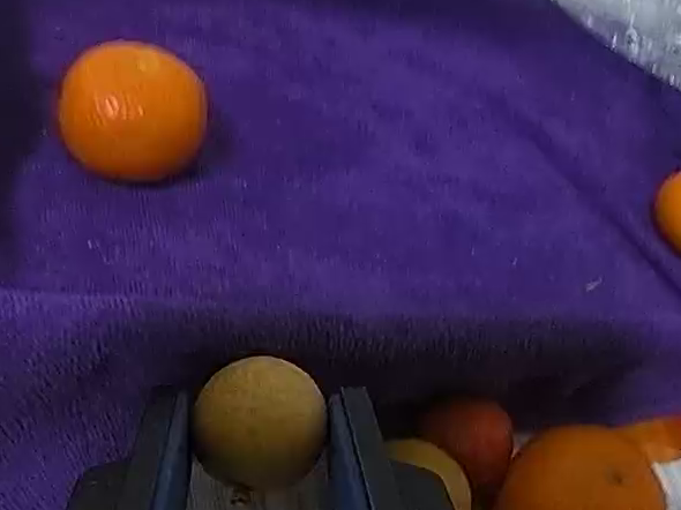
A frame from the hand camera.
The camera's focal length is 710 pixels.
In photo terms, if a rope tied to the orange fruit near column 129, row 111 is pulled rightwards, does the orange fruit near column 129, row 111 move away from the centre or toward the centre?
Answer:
Toward the centre.
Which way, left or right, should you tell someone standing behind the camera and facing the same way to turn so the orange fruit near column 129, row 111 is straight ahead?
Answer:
Left.
